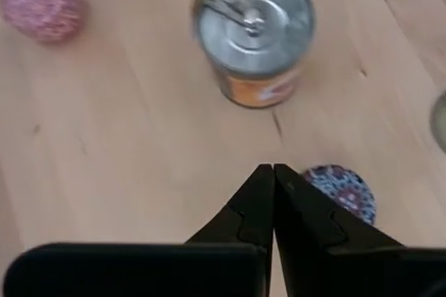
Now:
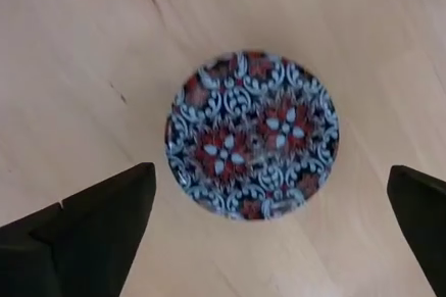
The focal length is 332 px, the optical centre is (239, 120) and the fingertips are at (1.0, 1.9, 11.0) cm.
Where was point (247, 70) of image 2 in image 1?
[332, 173]
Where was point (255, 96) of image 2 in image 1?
[335, 185]
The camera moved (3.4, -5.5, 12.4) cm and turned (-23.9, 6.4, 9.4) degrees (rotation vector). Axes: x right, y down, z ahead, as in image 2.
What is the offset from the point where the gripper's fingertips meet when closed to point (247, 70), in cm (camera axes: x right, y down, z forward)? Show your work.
Match in image 1: (332, 173)
Lens distortion: small
Without the rotation = (332, 173) rotated by (23.9, -6.4, -9.4) degrees = (291, 20)
Parallax in y = 20 - 70 = -50 px
Pixels from centre = 20 - 120 = -100 px
Depth = (focal length · move down - pixels from centre · move ahead) / parallax = (332 · (-5.5) - (-100) · 12.4) / (-50) = (-1826 - (-1240)) / (-50) = -586 / (-50) = 11.7 cm
Right of the camera = (x - centre x) · depth / focal length = (247 - 239) · 11.7 / 332 = 0.3 cm
Down from the camera = (y - centre y) · depth / focal length = (70 - 120) · 11.7 / 332 = -1.8 cm
From the fingertips = (right, down, depth) - fingertips = (0.3, -1.8, 11.7) - (1.0, 1.9, 11.0) = (-0.7, -3.7, 0.7) cm
If I closed now, would that point be between the fingertips? no
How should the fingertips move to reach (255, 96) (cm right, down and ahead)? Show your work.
Match in image 1: (335, 185)
Lens distortion: small
Without the rotation = (335, 185) rotated by (23.9, -6.4, -9.4) degrees = (294, 31)
Parallax in y = 31 - 96 = -65 px
Pixels from centre = 31 - 120 = -89 px
Depth = (focal length · move down - pixels from centre · move ahead) / parallax = (332 · (-5.5) - (-89) · 12.4) / (-65) = (-1826 - (-1103.6)) / (-65) = -722.4 / (-65) = 11.1 cm
Right of the camera = (x - centre x) · depth / focal length = (255 - 239) · 11.1 / 332 = 0.5 cm
Down from the camera = (y - centre y) · depth / focal length = (96 - 120) · 11.1 / 332 = -0.8 cm
From the fingertips = (right, down, depth) - fingertips = (0.5, -0.8, 11.1) - (1.0, 1.9, 11.0) = (-0.5, -2.7, 0.1) cm
If I closed now, would that point be between the fingertips? no
